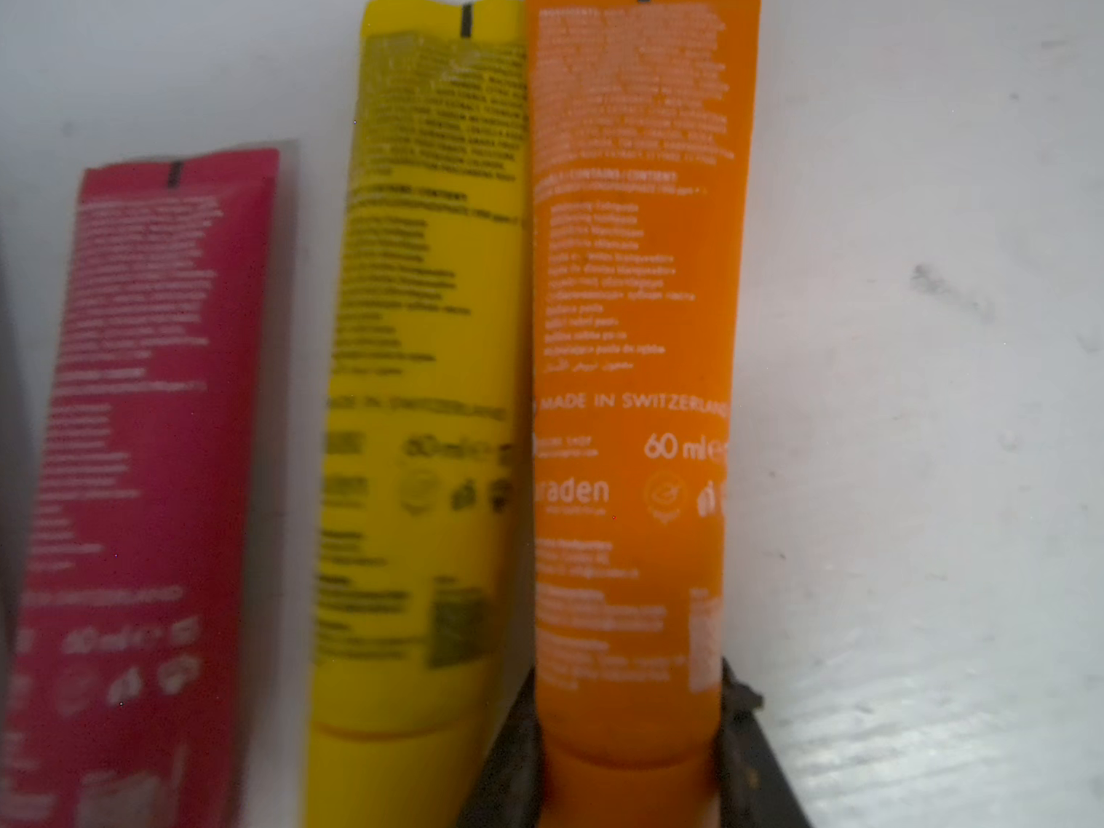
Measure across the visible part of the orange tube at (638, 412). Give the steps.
Real size ≈ 3.4 cm
Endpoints: (534, 412), (731, 412)
Apparent size = 731 − 534 = 197 px
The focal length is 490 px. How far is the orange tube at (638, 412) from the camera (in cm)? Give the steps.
Distance from the camera = focal length × real size / apparent size = 490 × 3.4 / 197 = 8.5 cm
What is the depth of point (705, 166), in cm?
8.4
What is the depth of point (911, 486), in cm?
9.7
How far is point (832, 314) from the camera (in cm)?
10.0
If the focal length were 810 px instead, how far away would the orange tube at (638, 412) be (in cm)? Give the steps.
Distance from the camera = focal length × real size / apparent size = 810 × 3.4 / 197 = 14.0 cm
